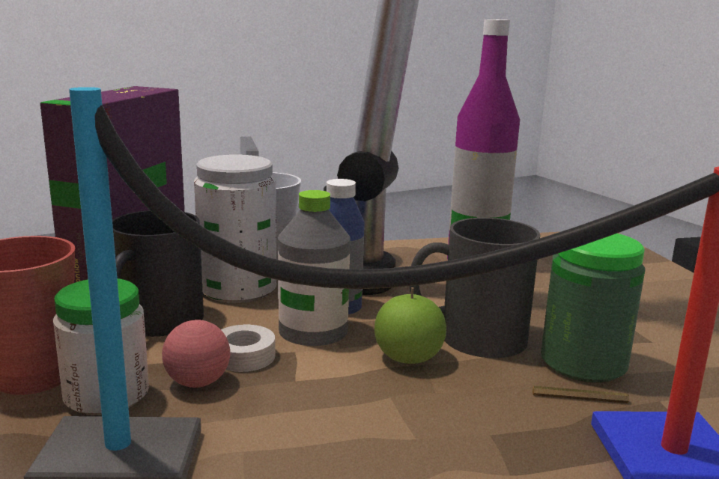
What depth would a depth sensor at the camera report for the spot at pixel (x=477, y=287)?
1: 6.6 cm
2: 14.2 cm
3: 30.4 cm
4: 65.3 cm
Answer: 4: 65.3 cm
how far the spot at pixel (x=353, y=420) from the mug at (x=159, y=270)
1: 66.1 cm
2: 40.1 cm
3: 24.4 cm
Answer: 3: 24.4 cm
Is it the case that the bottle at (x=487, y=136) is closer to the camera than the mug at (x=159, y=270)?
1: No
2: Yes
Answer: 1: No
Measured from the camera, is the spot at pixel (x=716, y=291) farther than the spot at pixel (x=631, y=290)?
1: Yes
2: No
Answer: 2: No
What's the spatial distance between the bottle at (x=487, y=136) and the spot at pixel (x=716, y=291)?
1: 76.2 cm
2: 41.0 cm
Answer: 2: 41.0 cm
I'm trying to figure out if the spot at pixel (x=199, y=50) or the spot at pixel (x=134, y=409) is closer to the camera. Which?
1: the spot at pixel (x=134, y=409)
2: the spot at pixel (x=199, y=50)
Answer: 1: the spot at pixel (x=134, y=409)
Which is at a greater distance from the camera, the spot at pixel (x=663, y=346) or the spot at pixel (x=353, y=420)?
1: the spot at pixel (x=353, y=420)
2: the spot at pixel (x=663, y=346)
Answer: 2: the spot at pixel (x=663, y=346)
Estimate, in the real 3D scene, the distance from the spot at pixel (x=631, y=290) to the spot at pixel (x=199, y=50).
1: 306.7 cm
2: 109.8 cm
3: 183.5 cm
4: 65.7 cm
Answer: 1: 306.7 cm
